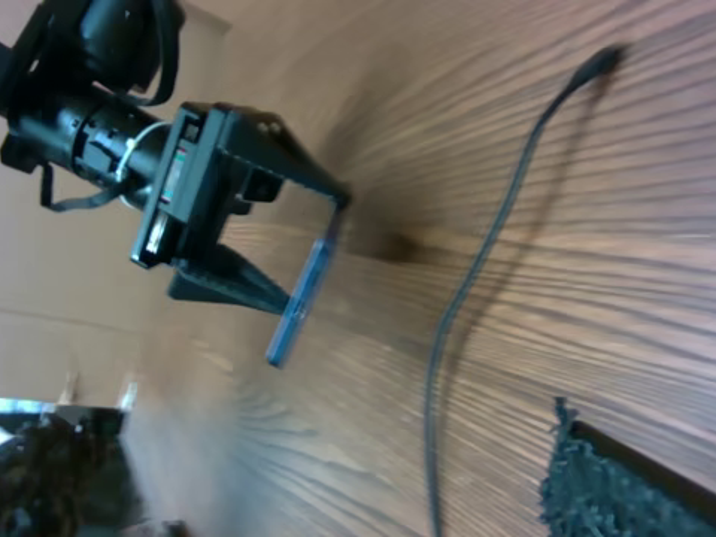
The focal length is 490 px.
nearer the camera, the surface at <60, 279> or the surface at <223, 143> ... The surface at <223, 143>.
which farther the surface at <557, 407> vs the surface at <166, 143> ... The surface at <166, 143>.
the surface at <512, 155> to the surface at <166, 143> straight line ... 196 millimetres.
